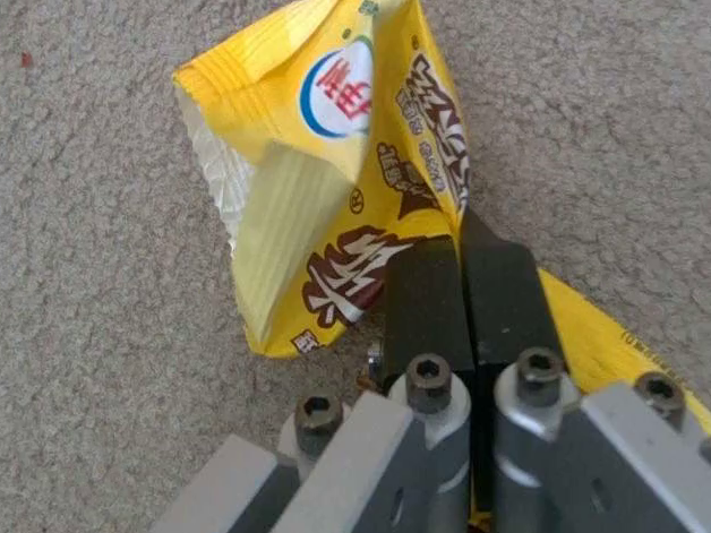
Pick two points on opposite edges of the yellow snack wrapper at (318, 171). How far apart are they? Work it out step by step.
Real size ≈ 5.3 cm
Edge pixels: (215, 201), (463, 130)
Apparent size = √((463 − 215)² + (201 − 130)²) = 258 px
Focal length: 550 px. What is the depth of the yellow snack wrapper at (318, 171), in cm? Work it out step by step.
Depth = focal length × real size ÷ apparent size = 550 × 5.3 ÷ 258 = 11.3 cm
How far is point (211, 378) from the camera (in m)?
0.124
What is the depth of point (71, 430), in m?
0.123
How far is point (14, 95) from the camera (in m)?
0.145
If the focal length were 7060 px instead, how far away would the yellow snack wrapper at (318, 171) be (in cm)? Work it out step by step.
Depth = focal length × real size ÷ apparent size = 7060 × 5.3 ÷ 258 = 145.0 cm
